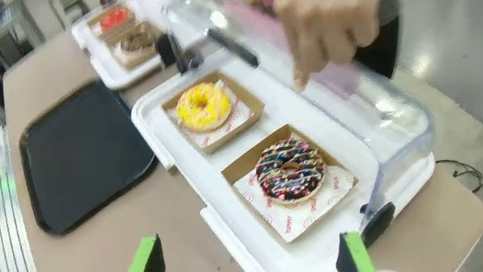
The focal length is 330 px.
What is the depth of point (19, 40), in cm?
235.4
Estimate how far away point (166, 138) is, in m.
0.556
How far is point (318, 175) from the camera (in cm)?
41.7
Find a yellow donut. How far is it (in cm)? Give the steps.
Pixel: (203, 108)
Opposite edges: (181, 122), (225, 93)
Span in pixels = sqrt((225 - 181)^2 + (122 - 93)^2) = 53 px
True span: about 8.8 cm
Depth = focal length * true span / span in pixels = 330 * 8.8 / 53 = 54.8 cm
